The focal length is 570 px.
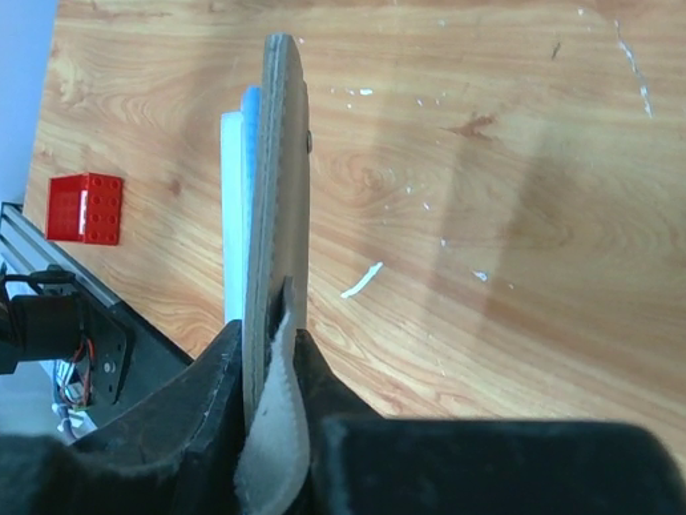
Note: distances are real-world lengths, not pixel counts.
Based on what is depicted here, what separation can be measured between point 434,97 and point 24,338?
16.06 inches

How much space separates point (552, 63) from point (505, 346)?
0.125 meters

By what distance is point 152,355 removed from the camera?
458 millimetres

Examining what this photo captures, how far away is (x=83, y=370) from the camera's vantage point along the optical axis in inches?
20.77

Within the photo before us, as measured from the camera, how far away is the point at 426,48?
0.300 meters

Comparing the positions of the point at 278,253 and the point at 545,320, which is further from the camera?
the point at 545,320

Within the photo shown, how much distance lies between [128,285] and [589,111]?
39.8 centimetres

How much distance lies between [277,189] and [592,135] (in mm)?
180

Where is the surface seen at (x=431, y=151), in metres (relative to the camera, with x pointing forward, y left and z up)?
(0.295, -0.044, 0.054)

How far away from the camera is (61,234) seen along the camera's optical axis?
0.528m

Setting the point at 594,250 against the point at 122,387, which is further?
the point at 122,387

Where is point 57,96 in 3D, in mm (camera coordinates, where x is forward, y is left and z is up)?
(634, 331, 187)

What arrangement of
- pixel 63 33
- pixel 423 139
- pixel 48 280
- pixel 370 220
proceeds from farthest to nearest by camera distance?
pixel 63 33 > pixel 48 280 > pixel 370 220 > pixel 423 139

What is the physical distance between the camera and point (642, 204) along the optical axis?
23.0 cm

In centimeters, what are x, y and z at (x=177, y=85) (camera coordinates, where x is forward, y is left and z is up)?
(46.0, 13.7, 14.1)

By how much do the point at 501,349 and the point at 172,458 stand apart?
224 millimetres

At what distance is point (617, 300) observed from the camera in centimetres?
23.4

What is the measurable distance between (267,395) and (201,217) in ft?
1.132

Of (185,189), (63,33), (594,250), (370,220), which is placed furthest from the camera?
(63,33)

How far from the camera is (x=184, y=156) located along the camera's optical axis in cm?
44.6

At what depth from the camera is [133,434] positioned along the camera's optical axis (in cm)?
7.4

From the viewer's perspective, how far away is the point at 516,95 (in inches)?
10.49

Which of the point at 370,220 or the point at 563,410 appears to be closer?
the point at 563,410
